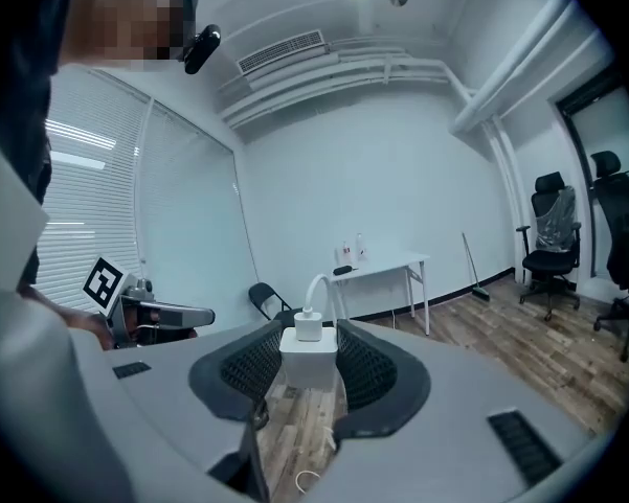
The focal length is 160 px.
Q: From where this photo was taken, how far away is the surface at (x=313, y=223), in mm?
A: The surface at (x=313, y=223) sits about 1791 millimeters away.
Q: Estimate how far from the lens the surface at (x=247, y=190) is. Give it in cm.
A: 182.6 centimeters, roughly.
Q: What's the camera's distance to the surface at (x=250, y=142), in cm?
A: 181.9 centimeters or so.
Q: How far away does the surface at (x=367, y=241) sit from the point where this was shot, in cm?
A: I'd say 170.8 centimeters.
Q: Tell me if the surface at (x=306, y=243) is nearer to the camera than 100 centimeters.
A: No.
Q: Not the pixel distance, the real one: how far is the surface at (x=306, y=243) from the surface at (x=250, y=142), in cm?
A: Around 161.7 centimeters, point to point.
